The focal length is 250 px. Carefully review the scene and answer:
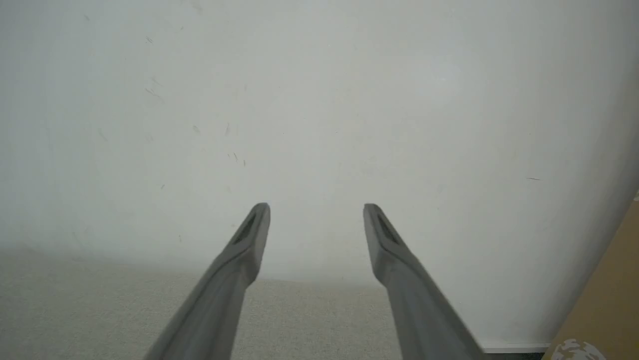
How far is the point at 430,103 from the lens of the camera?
0.46 metres

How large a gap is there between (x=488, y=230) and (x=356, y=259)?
30.2 cm

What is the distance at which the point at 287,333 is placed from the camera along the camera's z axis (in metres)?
0.34

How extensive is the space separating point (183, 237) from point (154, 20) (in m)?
0.45

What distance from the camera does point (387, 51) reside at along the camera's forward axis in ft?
1.43

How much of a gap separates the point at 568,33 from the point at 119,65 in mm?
834

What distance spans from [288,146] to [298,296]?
27.7 cm

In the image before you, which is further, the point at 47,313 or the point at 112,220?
the point at 112,220

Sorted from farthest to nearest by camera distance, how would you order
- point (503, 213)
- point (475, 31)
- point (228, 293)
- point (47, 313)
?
point (503, 213) → point (475, 31) → point (47, 313) → point (228, 293)

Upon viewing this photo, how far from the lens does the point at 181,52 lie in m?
0.45

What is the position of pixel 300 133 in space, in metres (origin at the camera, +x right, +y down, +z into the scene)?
(-0.035, -0.089, 0.484)

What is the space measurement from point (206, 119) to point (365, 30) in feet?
1.11

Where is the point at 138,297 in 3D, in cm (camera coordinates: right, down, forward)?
(-27.6, 18.2, 36.9)

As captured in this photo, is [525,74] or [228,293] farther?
[525,74]

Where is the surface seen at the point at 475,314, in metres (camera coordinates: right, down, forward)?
(0.400, 0.346, 0.612)

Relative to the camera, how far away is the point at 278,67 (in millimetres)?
450

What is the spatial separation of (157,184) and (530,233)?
0.83m

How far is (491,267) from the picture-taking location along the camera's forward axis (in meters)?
0.57

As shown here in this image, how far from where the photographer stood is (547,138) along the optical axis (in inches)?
18.53

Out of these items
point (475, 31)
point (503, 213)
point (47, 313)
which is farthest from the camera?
point (503, 213)

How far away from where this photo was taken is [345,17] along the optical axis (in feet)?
1.39

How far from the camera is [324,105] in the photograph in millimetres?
467
